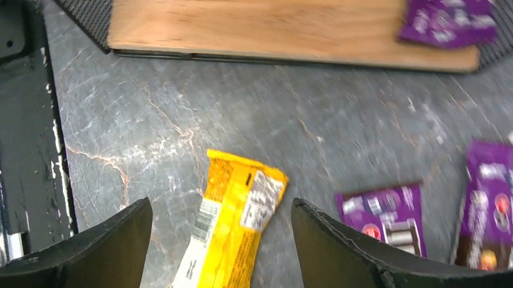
If you cut the picture in two and binned the half without the part of the dark candy bag at 490,248, which half, left or right, did you bin?
A) right
B) left
B) left
Looking through the wrist camera, on which side of the gripper would you not find the purple packet at 449,24: right or left?
A) left
B) right
A) left
If this photo were flipped top-to-bottom, on which side of centre would the dark candy bag at 490,248 be: right or left?
A) left
B) right
B) right
